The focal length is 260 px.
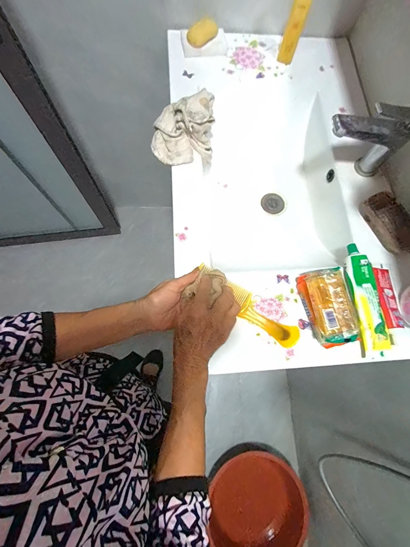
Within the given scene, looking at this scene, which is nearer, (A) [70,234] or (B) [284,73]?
(B) [284,73]

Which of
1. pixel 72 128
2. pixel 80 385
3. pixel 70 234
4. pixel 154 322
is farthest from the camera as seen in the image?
pixel 70 234

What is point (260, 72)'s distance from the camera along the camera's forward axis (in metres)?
0.639

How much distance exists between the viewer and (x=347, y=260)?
0.474 meters

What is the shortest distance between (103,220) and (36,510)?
1.263 m

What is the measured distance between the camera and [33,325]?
0.328 metres

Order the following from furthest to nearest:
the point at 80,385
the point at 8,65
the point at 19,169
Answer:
the point at 19,169, the point at 8,65, the point at 80,385

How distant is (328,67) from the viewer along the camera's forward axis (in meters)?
0.661

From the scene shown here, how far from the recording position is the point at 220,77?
0.638 meters

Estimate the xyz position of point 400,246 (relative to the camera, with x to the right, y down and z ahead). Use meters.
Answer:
(0.377, -0.051, 0.486)

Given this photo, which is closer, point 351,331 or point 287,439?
point 351,331

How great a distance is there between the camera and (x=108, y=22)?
67.3 centimetres

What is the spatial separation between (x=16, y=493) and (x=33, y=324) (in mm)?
201

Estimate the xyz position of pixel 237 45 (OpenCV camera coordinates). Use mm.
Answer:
(83, -571, 673)

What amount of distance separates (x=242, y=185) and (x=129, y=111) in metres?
0.565

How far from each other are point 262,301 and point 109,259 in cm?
108.3

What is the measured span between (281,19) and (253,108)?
0.235 metres

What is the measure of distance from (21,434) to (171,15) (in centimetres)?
88.5

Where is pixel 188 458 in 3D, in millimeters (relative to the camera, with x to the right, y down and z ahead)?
(-19, 220, 299)

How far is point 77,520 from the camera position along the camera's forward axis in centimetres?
17.8

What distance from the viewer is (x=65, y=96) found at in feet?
2.742

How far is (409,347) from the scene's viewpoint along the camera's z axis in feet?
1.466

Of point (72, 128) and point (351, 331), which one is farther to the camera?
point (72, 128)
